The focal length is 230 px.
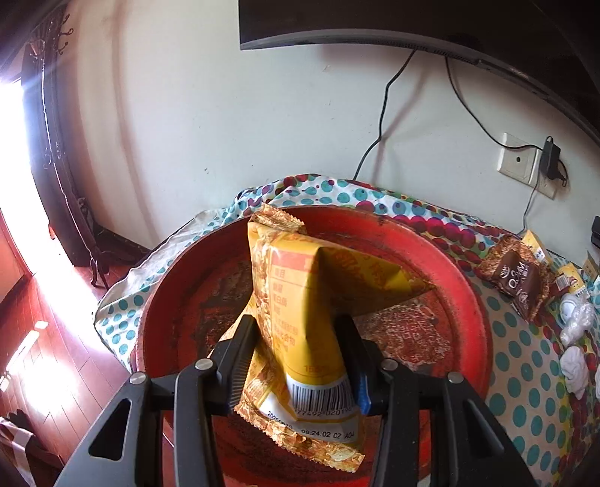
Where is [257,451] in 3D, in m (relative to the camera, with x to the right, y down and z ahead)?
(-0.028, 0.138, 0.120)

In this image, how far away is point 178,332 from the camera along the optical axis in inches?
7.79

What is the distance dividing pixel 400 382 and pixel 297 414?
4.4 centimetres

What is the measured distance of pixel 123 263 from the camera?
45.41 inches

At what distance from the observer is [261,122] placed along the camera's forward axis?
468 mm

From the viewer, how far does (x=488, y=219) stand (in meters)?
0.362

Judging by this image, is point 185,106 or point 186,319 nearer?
point 186,319

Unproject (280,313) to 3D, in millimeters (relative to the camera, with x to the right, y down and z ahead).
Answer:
(-6, 21, 87)

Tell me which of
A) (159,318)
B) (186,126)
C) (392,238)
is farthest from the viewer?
(186,126)

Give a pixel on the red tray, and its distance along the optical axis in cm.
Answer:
(459,301), 19.7 cm

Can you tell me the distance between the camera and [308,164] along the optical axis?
489mm

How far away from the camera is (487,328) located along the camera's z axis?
14.6 centimetres

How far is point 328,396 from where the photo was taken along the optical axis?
77 millimetres

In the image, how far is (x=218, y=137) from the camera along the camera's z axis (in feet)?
1.768

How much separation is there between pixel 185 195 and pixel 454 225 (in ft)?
2.617

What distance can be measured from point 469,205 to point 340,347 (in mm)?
468

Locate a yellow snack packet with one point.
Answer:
[300, 311]

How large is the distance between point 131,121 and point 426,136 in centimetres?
100.7

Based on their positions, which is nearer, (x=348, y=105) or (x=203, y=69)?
(x=348, y=105)
